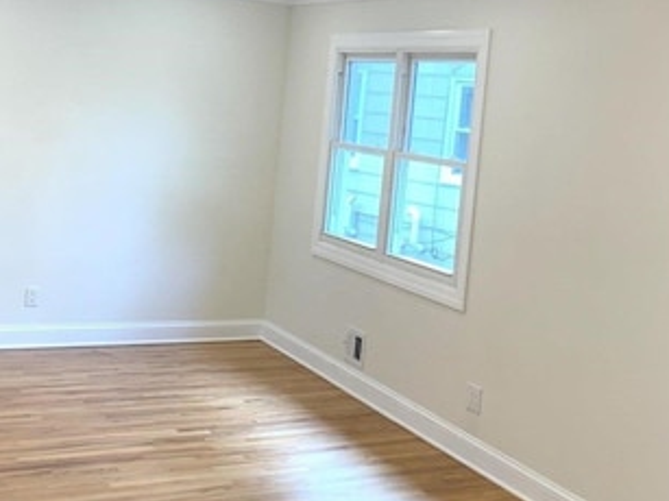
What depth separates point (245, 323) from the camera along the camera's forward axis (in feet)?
22.0

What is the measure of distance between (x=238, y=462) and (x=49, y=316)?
7.39 ft

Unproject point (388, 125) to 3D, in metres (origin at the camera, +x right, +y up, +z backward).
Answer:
(0.32, 0.73, -5.45)

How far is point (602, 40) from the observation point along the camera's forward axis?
379 centimetres

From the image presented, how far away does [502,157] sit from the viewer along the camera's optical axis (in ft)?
14.4

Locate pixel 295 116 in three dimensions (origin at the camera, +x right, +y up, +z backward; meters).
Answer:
(-0.26, 0.90, -6.37)

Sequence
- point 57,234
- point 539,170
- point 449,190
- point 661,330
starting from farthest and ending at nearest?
point 57,234 → point 449,190 → point 539,170 → point 661,330

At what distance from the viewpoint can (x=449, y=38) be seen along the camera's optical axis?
477cm

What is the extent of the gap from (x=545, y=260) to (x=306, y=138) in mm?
2521

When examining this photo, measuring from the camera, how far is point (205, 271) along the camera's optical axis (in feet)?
21.4

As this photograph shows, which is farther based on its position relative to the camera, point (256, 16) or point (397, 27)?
point (256, 16)

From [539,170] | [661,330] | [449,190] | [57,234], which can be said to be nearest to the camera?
[661,330]

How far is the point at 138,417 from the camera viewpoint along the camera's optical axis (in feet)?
16.5

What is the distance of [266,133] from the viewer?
257 inches

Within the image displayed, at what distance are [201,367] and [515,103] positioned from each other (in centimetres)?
271

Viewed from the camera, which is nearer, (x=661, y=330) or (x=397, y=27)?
(x=661, y=330)

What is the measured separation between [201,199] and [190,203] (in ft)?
0.25

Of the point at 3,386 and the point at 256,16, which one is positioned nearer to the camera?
the point at 3,386

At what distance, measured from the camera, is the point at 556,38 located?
405 cm

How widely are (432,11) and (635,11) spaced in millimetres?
1518

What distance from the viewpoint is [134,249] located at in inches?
247

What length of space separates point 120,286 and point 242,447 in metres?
2.02

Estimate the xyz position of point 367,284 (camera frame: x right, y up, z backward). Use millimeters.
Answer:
(196, -188, -5514)
